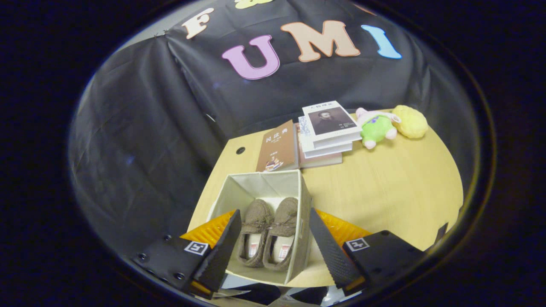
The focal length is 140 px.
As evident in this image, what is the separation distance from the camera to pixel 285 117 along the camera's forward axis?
85.7 cm

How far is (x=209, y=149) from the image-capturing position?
85.5 cm

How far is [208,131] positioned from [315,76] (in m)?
0.77

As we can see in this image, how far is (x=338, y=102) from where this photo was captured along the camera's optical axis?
703 millimetres

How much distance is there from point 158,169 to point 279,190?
65.2 centimetres

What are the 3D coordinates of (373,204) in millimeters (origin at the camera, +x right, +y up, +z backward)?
(271, -145, -305)

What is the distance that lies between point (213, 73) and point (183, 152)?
58.4 centimetres

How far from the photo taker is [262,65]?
1.998ft

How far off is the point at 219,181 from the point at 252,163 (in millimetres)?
189

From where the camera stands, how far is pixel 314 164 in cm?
46.0

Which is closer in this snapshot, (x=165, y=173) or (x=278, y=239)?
(x=278, y=239)

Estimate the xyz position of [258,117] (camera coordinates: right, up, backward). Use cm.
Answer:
(-11.6, 30.9, -88.3)

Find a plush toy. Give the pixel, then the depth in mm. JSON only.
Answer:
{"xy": [377, 130], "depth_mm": 376}

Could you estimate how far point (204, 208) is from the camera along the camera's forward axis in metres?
0.53

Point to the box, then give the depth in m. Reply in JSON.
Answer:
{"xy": [239, 192], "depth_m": 0.362}

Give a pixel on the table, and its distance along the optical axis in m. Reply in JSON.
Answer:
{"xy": [384, 192], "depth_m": 0.311}

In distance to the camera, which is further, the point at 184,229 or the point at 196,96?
the point at 196,96

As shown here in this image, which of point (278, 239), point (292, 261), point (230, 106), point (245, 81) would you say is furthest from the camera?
point (230, 106)

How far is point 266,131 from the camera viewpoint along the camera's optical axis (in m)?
0.74

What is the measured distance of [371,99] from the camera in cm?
60.5

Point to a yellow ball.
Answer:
[410, 121]
